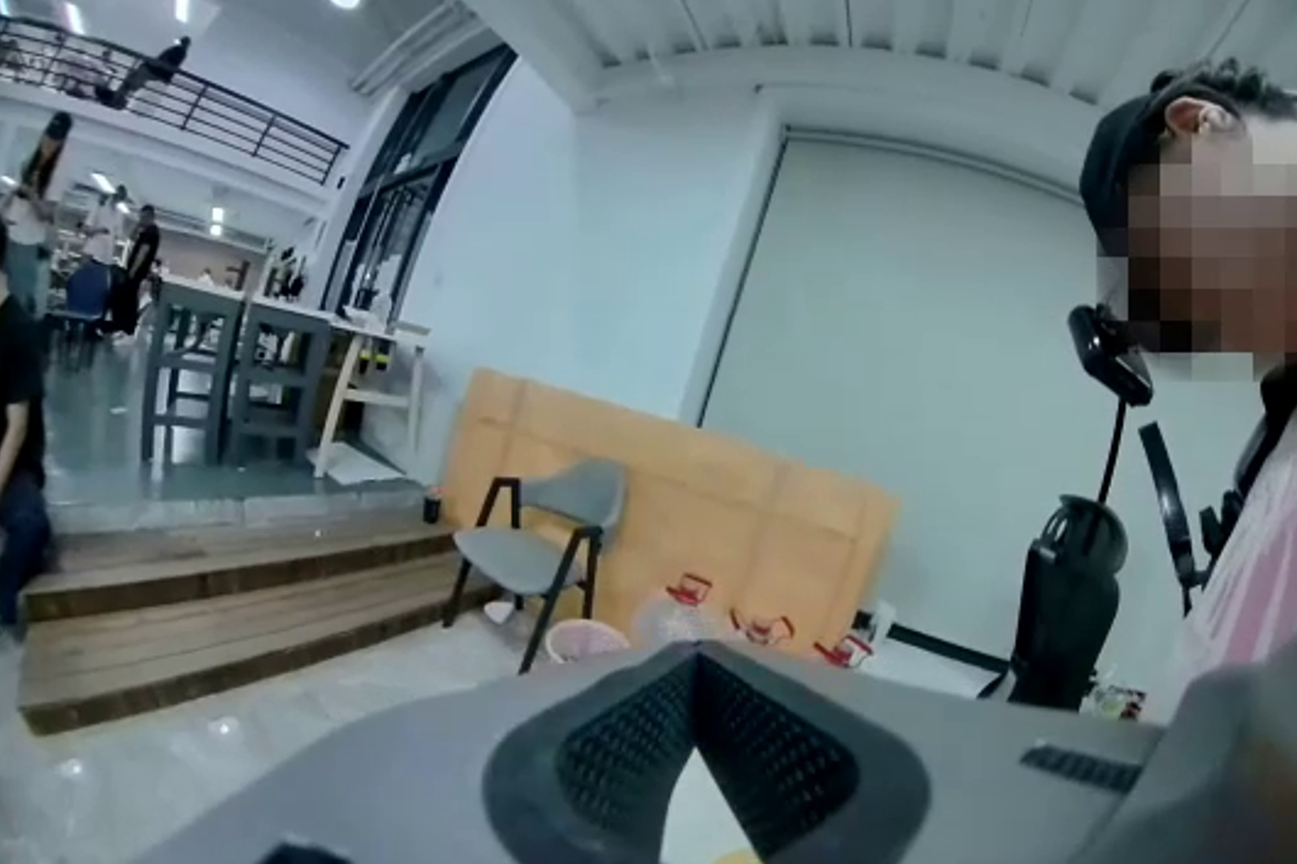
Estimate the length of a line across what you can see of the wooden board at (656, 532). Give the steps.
Physical size ≈ 66.2 cm
Endpoints: (629, 628), (688, 426)
Size in pixels = √((688 - 629)² + (628 - 426)²) = 210 px
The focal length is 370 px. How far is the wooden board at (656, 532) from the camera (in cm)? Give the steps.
Depth = focal length · physical size / size in pixels = 370 · 66.2 / 210 = 116.6 cm
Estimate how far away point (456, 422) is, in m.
1.470
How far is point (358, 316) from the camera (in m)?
1.110
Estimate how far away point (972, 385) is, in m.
1.049
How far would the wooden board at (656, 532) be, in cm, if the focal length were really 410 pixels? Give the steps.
Depth = focal length · physical size / size in pixels = 410 · 66.2 / 210 = 129.2 cm
